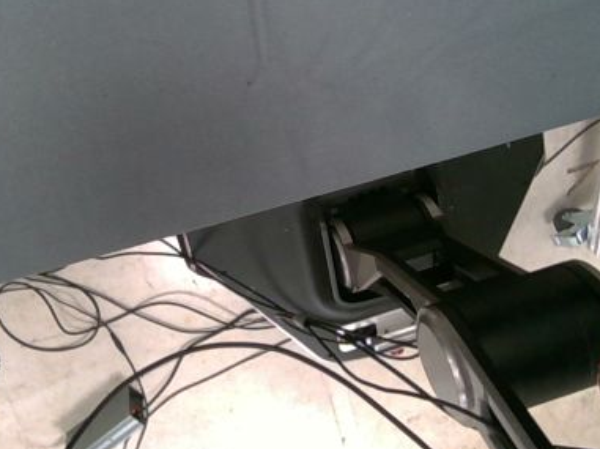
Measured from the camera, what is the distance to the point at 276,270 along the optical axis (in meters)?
1.00

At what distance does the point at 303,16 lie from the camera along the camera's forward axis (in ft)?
0.88

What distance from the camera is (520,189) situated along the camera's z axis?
3.515 feet

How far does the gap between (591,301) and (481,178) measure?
0.46 m

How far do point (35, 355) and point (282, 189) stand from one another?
4.057ft

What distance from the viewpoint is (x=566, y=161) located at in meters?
1.49

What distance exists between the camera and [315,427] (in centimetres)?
167.2

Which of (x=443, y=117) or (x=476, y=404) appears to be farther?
(x=476, y=404)

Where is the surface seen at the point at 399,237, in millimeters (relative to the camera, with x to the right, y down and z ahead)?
(149, 19, 960)

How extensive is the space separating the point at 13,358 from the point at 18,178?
48.55 inches

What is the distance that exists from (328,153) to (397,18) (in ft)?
0.23

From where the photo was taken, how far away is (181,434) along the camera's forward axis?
1.56 meters

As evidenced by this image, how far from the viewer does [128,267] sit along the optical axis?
1301mm

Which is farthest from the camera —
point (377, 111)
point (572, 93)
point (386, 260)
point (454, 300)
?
point (386, 260)

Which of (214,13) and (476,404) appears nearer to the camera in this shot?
(214,13)

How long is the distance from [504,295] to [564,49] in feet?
1.16

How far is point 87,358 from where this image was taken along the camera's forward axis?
4.543 ft

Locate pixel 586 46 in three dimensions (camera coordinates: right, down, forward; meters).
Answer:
(0.142, -0.089, 0.315)

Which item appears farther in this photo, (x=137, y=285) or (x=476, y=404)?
(x=137, y=285)

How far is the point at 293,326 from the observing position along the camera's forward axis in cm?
102.0

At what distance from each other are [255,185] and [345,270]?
0.71m

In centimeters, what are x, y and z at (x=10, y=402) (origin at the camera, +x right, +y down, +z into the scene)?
(-67.5, 41.6, 138.7)

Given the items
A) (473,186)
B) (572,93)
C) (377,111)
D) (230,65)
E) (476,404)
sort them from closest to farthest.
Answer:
(230,65) → (377,111) → (572,93) → (476,404) → (473,186)
